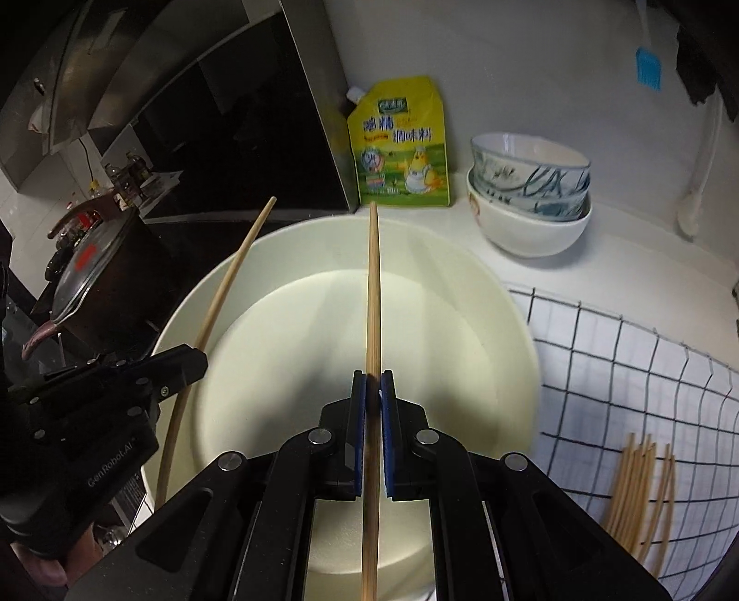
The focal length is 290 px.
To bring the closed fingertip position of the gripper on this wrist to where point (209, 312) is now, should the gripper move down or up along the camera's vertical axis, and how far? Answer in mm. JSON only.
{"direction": "up", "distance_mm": 39}

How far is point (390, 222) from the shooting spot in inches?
8.58

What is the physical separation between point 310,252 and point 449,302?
13.6 centimetres

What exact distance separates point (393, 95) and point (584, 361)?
353 mm

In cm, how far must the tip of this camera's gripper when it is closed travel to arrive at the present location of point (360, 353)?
9.4

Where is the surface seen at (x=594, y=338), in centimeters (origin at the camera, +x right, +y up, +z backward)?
(19.8, -2.0, -19.4)

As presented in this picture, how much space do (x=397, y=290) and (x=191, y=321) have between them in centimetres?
19.4

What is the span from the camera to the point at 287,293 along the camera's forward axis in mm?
274

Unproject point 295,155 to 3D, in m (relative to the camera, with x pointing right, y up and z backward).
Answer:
(-0.095, 0.204, -0.312)

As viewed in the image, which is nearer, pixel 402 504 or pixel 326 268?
pixel 402 504

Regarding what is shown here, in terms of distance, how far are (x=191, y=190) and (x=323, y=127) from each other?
36.8cm

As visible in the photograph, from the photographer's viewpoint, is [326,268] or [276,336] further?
[326,268]

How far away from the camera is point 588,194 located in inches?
7.95

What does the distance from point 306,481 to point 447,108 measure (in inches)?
14.36

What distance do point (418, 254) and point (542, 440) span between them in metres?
0.178

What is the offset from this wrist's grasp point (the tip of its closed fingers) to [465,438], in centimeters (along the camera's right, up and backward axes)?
(6.2, -4.5, -3.9)

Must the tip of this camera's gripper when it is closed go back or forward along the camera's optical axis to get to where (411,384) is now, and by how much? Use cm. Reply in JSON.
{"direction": "forward", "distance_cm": 7.0}

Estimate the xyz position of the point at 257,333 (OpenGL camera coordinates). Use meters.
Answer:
(-0.108, -0.017, -0.255)

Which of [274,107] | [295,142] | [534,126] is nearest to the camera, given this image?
[534,126]

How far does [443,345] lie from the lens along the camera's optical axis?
0.695ft

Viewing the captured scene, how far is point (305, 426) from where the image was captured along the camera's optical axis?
0.195m

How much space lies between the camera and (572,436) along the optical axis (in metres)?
0.165

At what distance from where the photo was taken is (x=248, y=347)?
0.811 feet

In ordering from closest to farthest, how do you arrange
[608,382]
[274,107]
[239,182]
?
[608,382] < [274,107] < [239,182]

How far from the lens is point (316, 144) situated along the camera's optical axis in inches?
11.41

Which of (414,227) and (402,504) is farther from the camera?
(414,227)

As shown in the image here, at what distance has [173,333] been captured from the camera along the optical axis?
8.34 inches
